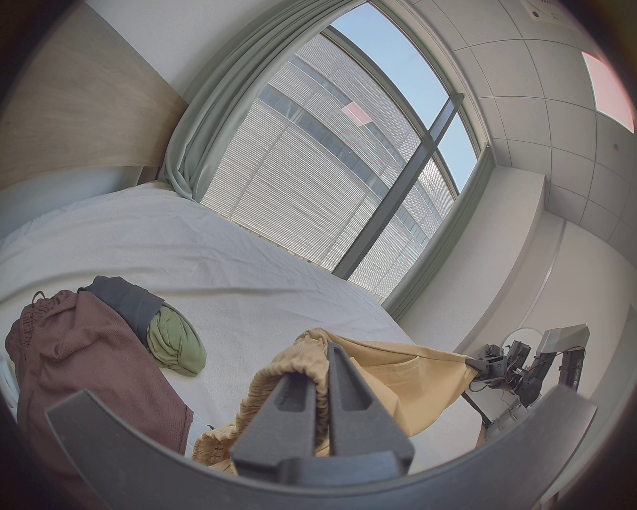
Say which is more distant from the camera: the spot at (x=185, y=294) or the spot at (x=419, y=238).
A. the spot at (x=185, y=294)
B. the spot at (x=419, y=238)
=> B
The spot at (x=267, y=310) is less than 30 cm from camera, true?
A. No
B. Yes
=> A
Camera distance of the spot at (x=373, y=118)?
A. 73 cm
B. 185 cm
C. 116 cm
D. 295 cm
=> C
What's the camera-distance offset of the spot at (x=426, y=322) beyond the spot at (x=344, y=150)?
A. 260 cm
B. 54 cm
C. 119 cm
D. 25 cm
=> B
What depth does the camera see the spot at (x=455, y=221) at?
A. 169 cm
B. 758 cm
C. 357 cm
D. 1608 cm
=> A
